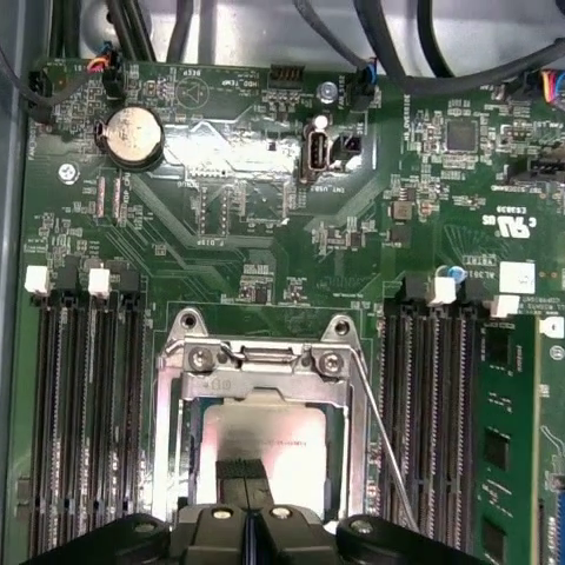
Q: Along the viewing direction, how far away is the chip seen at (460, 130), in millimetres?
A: 175 mm from the camera.
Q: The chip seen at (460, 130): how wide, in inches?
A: It's about 0.5 in across.
